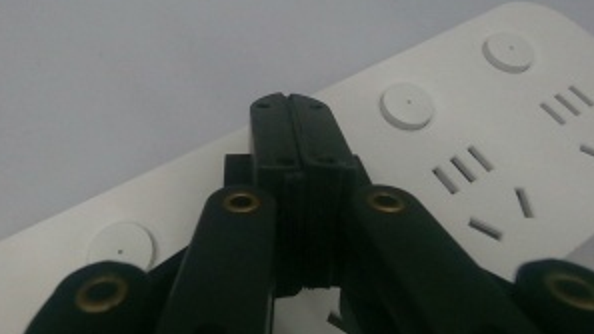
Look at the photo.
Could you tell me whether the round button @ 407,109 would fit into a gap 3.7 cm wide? Yes.
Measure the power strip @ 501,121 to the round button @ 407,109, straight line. I'd say 2.7 cm.
